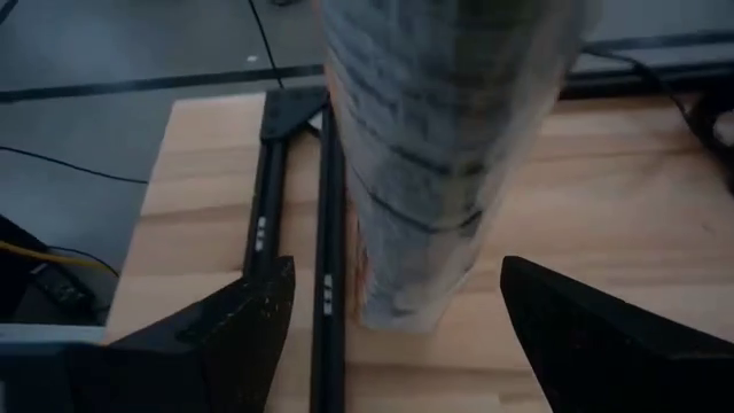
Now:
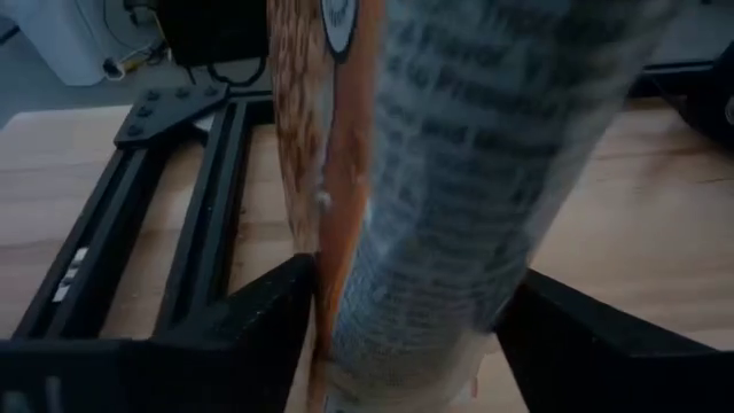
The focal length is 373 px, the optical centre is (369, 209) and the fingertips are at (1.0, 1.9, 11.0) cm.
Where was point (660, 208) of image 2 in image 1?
[641, 200]
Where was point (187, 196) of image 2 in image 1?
[314, 180]
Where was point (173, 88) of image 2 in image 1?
[289, 91]
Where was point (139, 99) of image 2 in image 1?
[268, 98]
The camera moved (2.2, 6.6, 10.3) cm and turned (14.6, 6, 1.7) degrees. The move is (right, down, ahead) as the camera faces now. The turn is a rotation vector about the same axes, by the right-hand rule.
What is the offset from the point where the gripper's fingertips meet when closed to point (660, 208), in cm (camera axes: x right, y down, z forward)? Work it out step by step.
Match in image 1: (641, 200)
Lens distortion: small
With the camera's turn undone = (641, 200) rotated by (-14.6, -6, -1.7) degrees = (592, 287)
Parallax in y = 287 - 208 = 79 px
Pixels from centre = 287 - 209 = 78 px
Depth = (focal length × move down - pixels from centre × move ahead) / parallax = (373 × 6.6 - 78 × 10.3) / 79 = (2461.8 - 803.4) / 79 = 1658.4 / 79 = 21.0 cm
Right of the camera ≈ 16.6 cm
Down from the camera ≈ -0.1 cm
Offset = (right, down, depth) - fingertips = (16.6, -0.1, 21.0) - (1.0, 1.9, 11.0) = (15.6, -2.0, 10.0) cm
If I closed now, would that point be between the fingertips? no
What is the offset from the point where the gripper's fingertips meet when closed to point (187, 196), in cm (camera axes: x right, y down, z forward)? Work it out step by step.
Match in image 1: (314, 180)
Lens distortion: small
With the camera's turn undone = (314, 180) rotated by (-14.6, -6, -1.7) degrees = (273, 279)
Parallax in x = 273 - 187 = 86 px
Pixels from centre = 273 - 369 = -96 px
Depth = (focal length × move right - pixels from centre × move ahead) / parallax = (373 × 2.2 - (-96) × 10.3) / 86 = (820.6 - (-988.8)) / 86 = 1809.4 / 86 = 21.0 cm
Right of the camera = (x - centre x) × depth / focal length = (187 - 369) × 21.0 / 373 = -10.2 cm
Down from the camera = (y - centre y) × depth / focal length = (196 - 209) × 21.0 / 373 = -0.7 cm
Offset = (right, down, depth) - fingertips = (-10.2, -0.7, 21.0) - (1.0, 1.9, 11.0) = (-11.2, -2.6, 10.0) cm
If I closed now, would that point be between the fingertips? no
